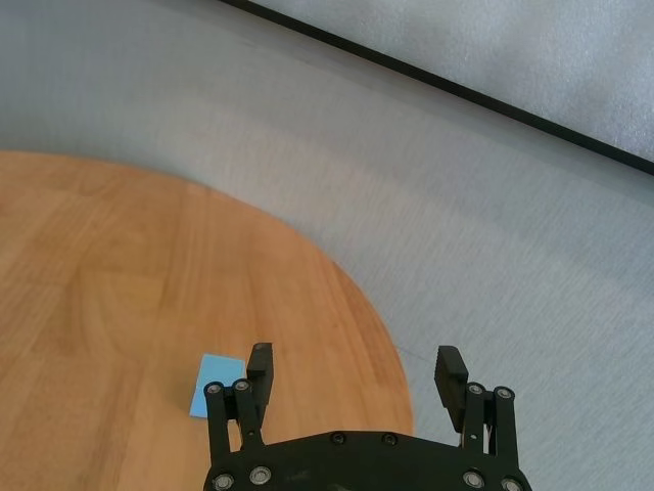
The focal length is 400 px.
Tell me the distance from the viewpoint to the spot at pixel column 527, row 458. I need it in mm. The spot at pixel column 527, row 458 appears at a camera distance of 622 mm.
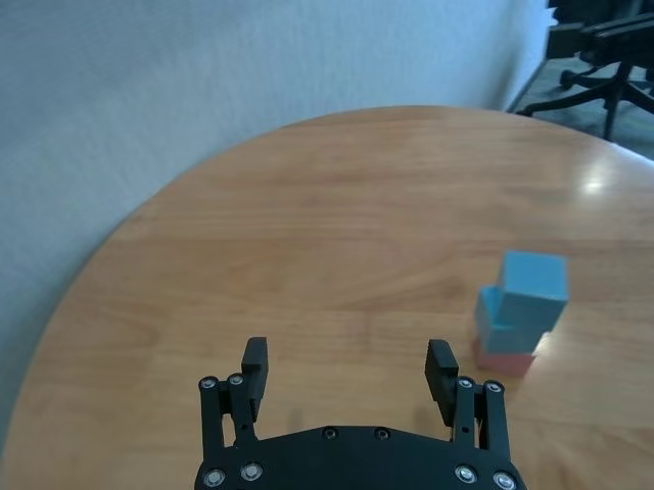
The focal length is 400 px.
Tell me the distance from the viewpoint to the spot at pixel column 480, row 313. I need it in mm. The spot at pixel column 480, row 313 appears at a camera distance of 247 mm.
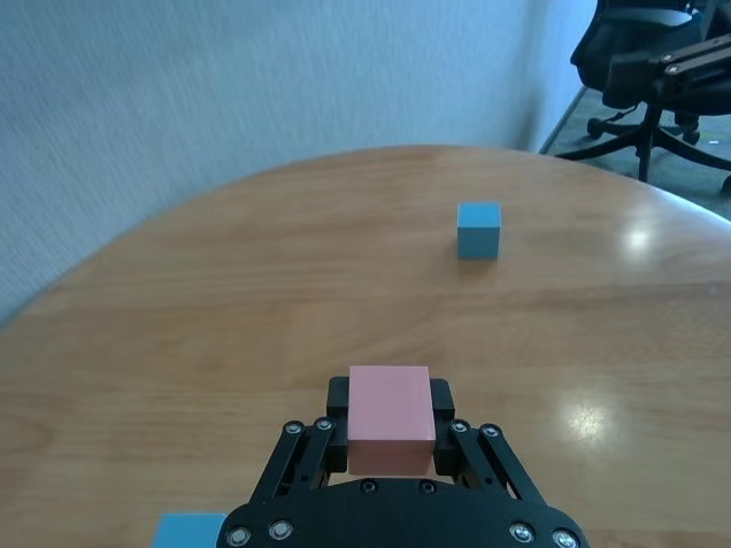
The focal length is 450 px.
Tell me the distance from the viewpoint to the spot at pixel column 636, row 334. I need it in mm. The spot at pixel column 636, row 334 appears at a camera distance of 271 mm.
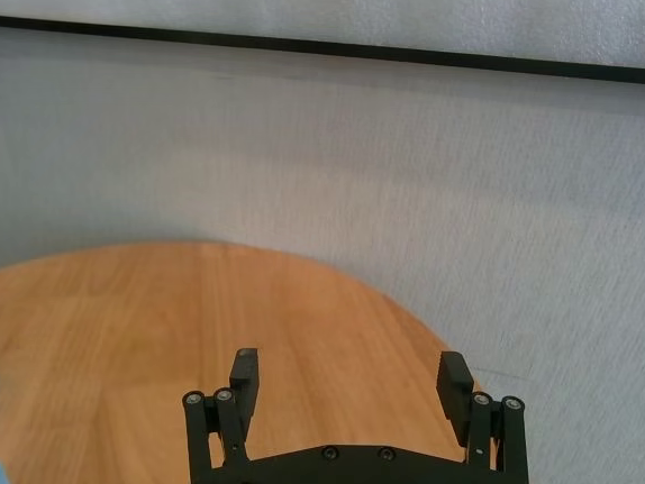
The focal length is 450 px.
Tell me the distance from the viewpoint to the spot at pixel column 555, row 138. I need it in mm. The spot at pixel column 555, row 138 appears at a camera distance of 420 mm.
